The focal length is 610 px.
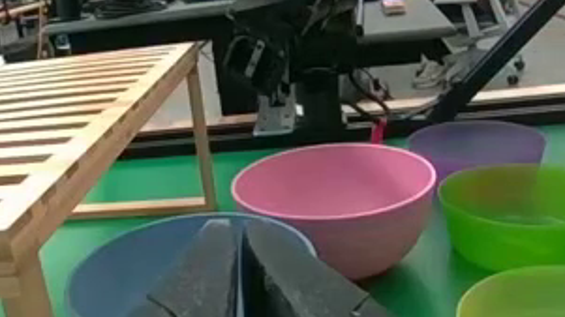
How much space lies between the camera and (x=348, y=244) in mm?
418

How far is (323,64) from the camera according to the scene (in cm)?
73.5

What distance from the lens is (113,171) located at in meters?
0.750

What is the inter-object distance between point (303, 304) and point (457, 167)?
0.588 meters

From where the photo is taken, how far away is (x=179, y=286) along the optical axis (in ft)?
0.253

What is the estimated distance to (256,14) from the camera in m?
0.580

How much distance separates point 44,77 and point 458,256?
0.356 m

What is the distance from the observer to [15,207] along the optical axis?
0.218 metres

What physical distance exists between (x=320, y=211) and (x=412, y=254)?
85mm

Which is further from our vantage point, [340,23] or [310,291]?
[340,23]

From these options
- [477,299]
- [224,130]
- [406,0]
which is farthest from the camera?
[406,0]

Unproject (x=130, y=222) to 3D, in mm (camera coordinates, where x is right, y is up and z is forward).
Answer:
(-154, -64, 599)

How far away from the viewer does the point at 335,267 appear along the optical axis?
432 millimetres

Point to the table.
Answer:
(402, 19)

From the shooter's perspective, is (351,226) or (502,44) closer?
(351,226)

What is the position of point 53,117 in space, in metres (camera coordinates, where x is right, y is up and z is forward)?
(-0.135, 0.024, 0.342)

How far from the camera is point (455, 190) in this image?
0.521 metres

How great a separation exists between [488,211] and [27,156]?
15.28 inches
